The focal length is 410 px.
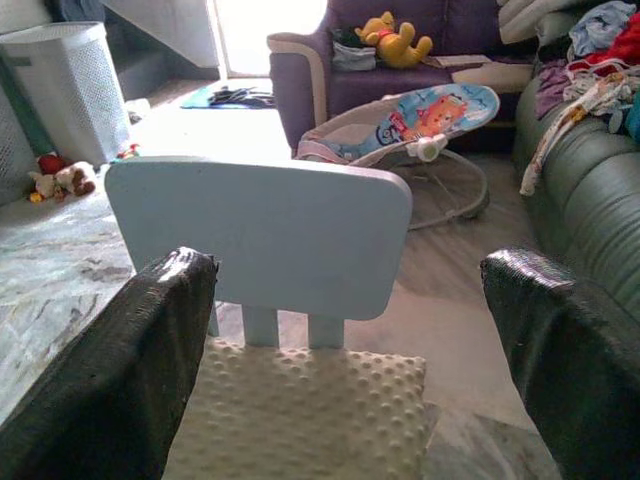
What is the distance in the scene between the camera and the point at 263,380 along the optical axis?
0.500 m

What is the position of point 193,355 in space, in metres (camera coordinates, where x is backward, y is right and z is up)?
(-0.087, -0.027, -0.026)

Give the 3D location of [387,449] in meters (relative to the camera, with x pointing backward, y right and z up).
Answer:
(-0.432, 0.069, -0.228)

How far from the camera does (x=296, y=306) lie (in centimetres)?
52.9

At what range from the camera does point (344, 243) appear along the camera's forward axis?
0.470 metres

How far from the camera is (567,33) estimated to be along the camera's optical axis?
49.26 inches

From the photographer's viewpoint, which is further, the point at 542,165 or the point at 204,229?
the point at 542,165

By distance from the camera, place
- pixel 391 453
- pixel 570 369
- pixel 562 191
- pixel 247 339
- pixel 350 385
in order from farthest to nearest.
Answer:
pixel 562 191, pixel 247 339, pixel 350 385, pixel 391 453, pixel 570 369

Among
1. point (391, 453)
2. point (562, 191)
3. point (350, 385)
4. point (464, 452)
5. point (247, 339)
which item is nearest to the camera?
point (391, 453)

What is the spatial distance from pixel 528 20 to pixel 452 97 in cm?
40.9

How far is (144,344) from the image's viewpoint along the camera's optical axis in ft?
0.210

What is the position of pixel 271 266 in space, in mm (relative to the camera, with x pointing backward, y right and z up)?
(-507, -62, -40)

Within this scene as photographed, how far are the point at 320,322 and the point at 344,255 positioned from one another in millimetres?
112

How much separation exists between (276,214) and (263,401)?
0.717 ft

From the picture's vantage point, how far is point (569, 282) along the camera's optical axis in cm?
7.6

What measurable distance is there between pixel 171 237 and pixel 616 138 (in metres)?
0.954

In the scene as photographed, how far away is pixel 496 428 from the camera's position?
2.852 feet

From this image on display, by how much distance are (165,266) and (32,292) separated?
146.5 cm

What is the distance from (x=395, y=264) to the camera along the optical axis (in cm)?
46.7

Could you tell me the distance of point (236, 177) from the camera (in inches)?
18.30

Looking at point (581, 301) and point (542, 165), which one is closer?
point (581, 301)

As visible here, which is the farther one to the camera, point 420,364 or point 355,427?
point 420,364

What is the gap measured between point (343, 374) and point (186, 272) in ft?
1.492
